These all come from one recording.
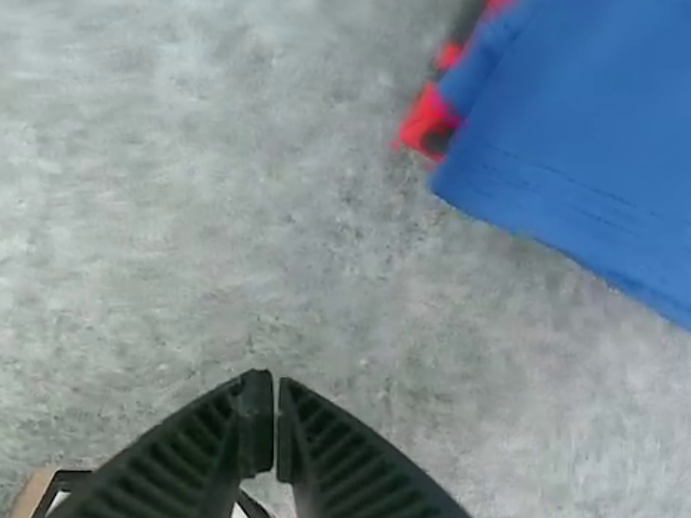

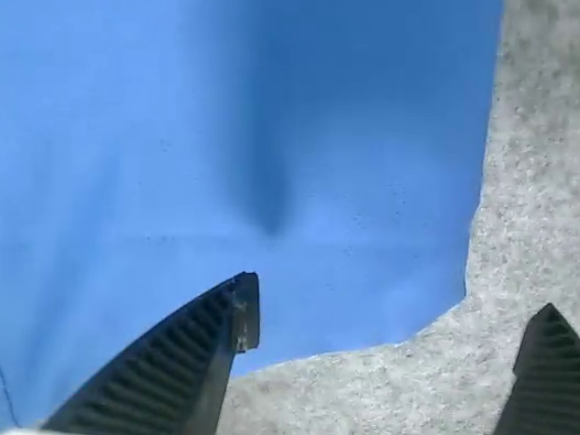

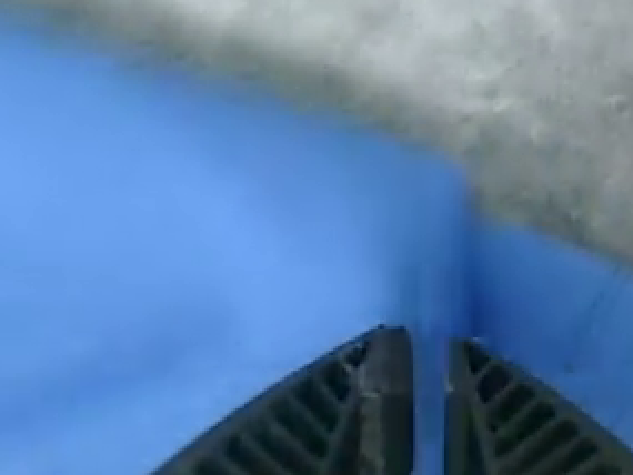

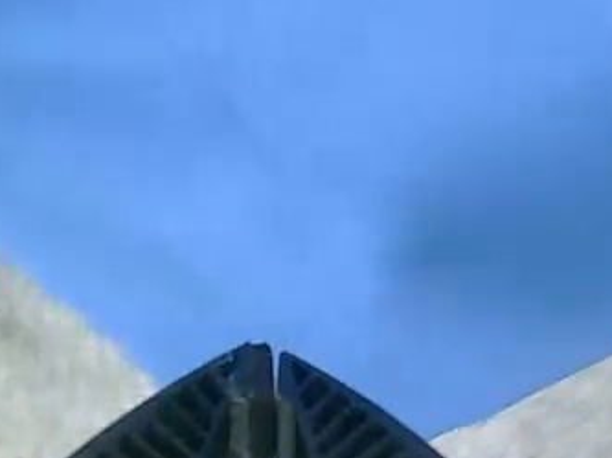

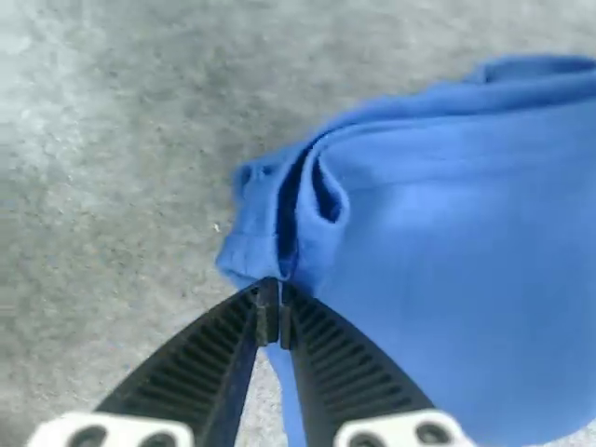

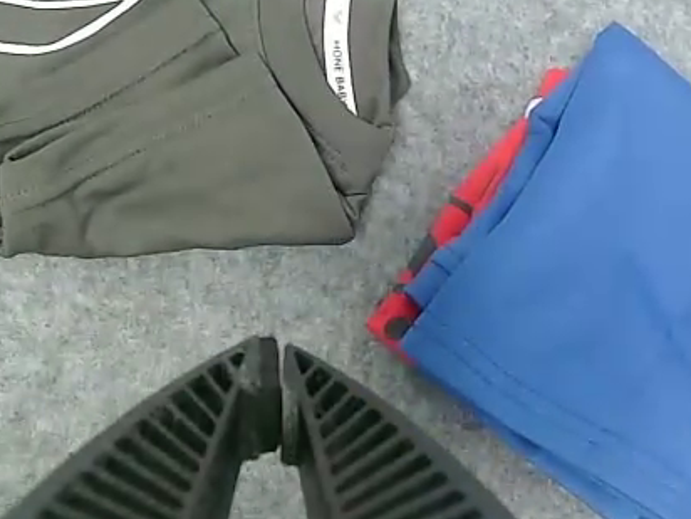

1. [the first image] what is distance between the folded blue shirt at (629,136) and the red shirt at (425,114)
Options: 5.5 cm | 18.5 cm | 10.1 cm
5.5 cm
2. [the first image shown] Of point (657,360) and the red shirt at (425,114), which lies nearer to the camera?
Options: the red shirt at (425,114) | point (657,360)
the red shirt at (425,114)
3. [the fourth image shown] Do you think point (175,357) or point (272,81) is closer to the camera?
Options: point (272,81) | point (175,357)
point (272,81)
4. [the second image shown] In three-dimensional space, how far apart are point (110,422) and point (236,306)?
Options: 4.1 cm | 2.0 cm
4.1 cm
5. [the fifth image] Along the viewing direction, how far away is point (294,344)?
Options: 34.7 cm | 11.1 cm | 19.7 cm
11.1 cm
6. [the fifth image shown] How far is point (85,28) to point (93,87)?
1.8 cm.
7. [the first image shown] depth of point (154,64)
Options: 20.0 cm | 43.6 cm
20.0 cm
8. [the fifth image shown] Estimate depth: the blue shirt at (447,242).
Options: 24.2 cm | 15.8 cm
15.8 cm
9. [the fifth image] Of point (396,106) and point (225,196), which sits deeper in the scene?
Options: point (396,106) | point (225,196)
point (225,196)
